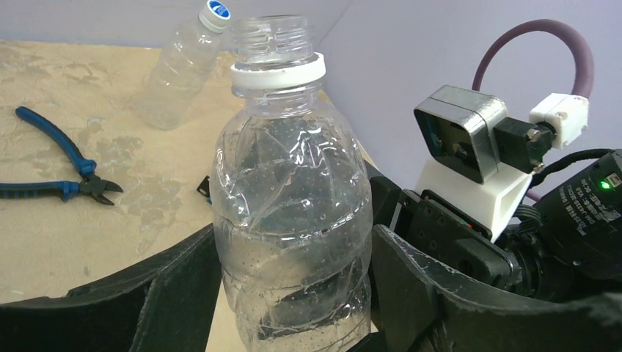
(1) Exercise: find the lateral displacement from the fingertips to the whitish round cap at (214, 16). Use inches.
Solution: Left 4.3 inches.
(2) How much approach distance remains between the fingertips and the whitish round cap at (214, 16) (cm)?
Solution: 29.9 centimeters.
